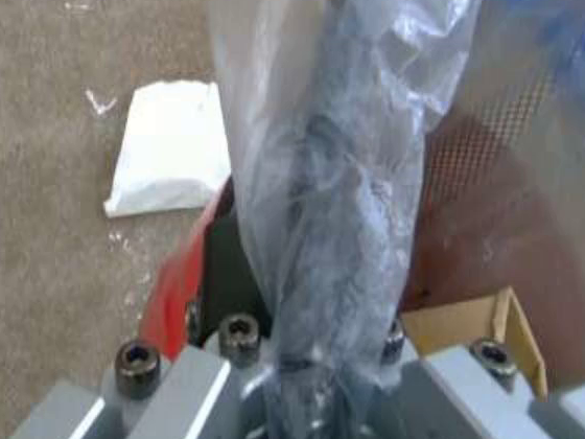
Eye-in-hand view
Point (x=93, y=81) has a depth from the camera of 0.57m.
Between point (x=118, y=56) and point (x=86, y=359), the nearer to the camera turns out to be point (x=86, y=359).
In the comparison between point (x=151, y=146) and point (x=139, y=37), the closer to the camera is point (x=151, y=146).
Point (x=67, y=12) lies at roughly 0.59m from the camera.
